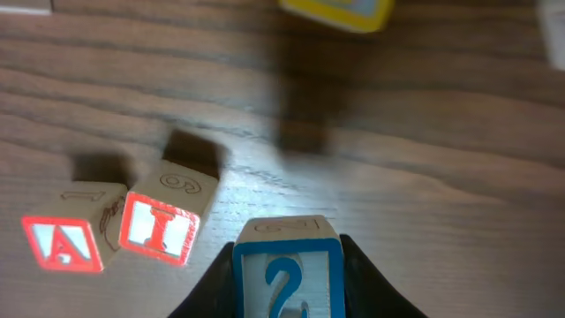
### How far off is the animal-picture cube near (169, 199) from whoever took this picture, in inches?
Along the camera's viewing axis, the animal-picture cube near (169, 199) is 4.5 in out.

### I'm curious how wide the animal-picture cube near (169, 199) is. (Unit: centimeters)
The real width of the animal-picture cube near (169, 199) is roughly 3.0 cm.

